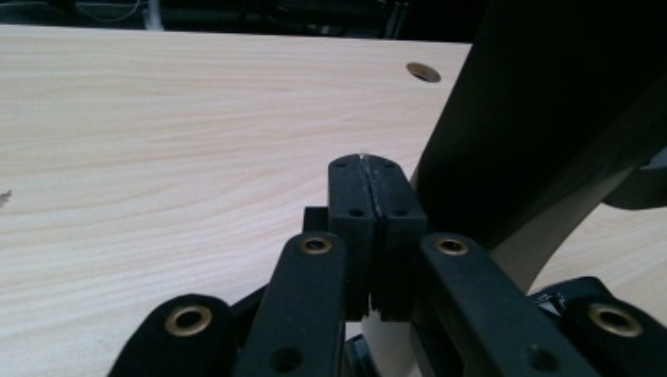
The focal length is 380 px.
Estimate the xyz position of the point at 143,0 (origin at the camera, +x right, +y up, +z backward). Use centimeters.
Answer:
(-77.5, 76.8, -155.8)

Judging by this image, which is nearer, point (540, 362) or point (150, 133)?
point (540, 362)

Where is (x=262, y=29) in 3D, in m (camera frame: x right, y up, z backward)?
(-0.217, 0.485, -1.162)

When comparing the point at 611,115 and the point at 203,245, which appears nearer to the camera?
the point at 611,115

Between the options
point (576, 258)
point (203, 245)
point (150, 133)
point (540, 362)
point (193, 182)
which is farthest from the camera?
point (576, 258)

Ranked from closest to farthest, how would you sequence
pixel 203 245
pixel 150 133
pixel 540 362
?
pixel 540 362 < pixel 203 245 < pixel 150 133

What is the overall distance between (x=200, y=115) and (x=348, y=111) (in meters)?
0.148

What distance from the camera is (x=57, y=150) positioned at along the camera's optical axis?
0.884ft

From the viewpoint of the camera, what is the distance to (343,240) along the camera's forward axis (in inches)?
3.05

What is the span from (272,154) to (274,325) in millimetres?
276

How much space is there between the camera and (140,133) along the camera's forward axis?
11.89 inches

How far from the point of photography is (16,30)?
1.135 feet

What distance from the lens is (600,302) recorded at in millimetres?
61

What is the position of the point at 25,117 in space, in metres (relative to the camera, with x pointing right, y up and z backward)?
(-0.228, 0.053, -0.283)

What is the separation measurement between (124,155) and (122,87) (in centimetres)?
8.8

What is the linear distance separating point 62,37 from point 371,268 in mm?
408

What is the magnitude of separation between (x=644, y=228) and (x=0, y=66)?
0.623 meters

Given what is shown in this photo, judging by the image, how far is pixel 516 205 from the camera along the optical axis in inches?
3.33

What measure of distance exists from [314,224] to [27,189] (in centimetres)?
24.0

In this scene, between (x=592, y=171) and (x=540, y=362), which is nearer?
(x=540, y=362)

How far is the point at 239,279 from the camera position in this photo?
23.9 cm

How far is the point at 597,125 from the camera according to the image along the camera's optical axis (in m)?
0.067

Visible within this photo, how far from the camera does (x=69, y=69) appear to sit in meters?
0.330
